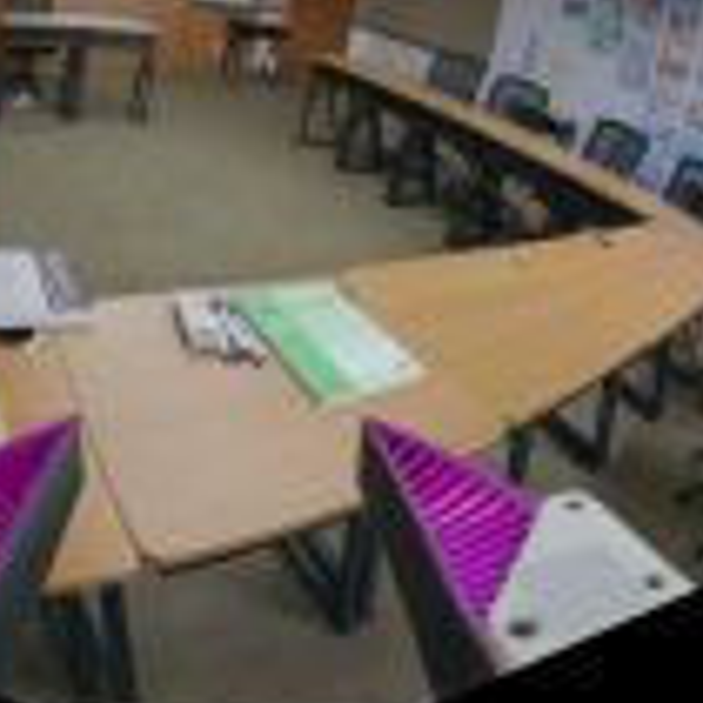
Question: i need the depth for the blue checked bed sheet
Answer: No blue checked bed sheet in this image

Question: How far off is the wooden table near (150, 451) from whoever took this picture?
Answer: 685 millimetres

Question: Using depth, how far is the spot at (143, 117) from the spot at (458, 16)?
Answer: 4025 millimetres

Question: At which pixel can you see a green sheet, and how far away, in mm?
Answer: (331, 338), 988 millimetres

Question: Please determine how far apart the spot at (431, 351) and the spot at (364, 143) are.
Answer: 4219 millimetres

